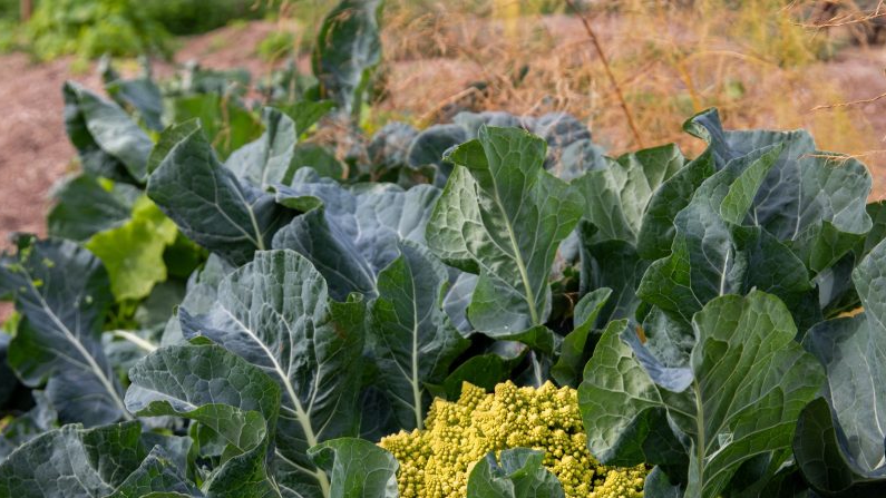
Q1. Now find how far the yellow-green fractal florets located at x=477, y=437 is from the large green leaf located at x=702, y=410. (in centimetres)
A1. I get 17.2 centimetres.

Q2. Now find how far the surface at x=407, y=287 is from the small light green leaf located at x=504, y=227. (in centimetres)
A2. I get 7.7 centimetres.

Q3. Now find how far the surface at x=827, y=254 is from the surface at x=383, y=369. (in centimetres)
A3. I get 30.3 centimetres.

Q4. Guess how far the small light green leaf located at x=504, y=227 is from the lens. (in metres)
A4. 0.981 metres or so.

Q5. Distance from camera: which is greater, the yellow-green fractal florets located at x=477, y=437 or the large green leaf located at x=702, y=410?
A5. The more distant is the yellow-green fractal florets.

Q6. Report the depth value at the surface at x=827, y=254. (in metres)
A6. The surface at x=827, y=254 sits about 0.915 metres away.

